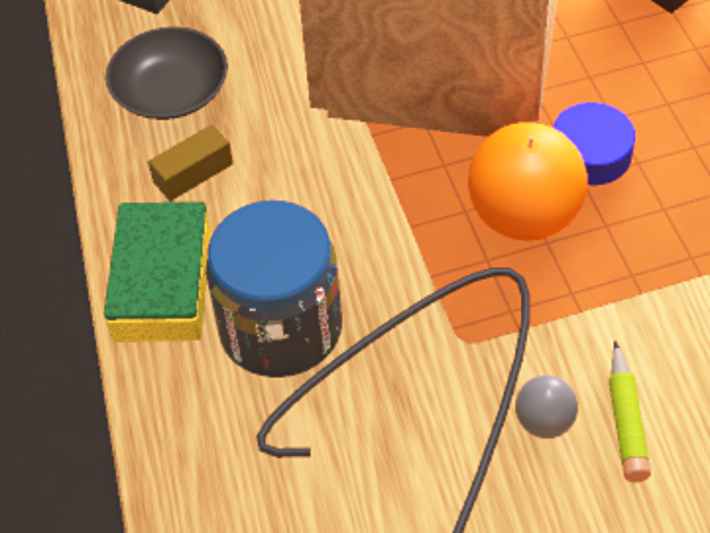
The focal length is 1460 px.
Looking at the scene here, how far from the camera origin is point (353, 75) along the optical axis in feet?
3.450

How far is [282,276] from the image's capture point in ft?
2.959

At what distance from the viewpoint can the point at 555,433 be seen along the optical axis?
0.915 metres

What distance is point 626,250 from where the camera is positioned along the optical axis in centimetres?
101.5

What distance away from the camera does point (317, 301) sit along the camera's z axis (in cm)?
91.4

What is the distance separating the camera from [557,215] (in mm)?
978

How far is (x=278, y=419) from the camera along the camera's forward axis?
3.112ft
